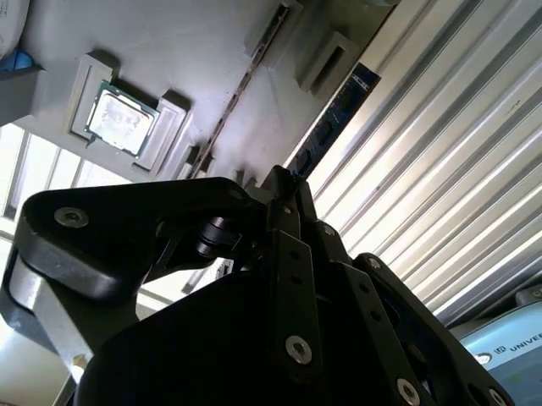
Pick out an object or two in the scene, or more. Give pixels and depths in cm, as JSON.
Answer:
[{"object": "ram", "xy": [339, 114], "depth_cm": 14.2}]

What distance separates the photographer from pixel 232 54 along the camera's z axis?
19.7 centimetres

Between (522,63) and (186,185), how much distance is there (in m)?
0.224

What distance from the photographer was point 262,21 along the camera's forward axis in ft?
0.618

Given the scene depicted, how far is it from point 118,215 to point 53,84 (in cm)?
17.7

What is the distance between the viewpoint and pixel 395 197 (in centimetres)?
25.6

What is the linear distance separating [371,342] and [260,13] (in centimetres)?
18.0

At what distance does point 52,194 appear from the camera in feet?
0.248

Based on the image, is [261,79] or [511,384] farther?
[511,384]

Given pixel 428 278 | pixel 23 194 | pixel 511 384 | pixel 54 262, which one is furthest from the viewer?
pixel 511 384

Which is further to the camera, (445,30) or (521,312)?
(521,312)

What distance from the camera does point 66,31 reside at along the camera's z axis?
191 mm

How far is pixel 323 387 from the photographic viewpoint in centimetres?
6.3

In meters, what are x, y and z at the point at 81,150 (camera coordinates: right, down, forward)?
(-0.130, -0.036, 0.229)

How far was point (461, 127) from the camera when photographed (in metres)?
0.227

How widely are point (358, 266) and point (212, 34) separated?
0.155 m

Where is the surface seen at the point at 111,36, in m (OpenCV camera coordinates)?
(-0.092, -0.096, 0.192)

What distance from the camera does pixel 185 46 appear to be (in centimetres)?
19.5
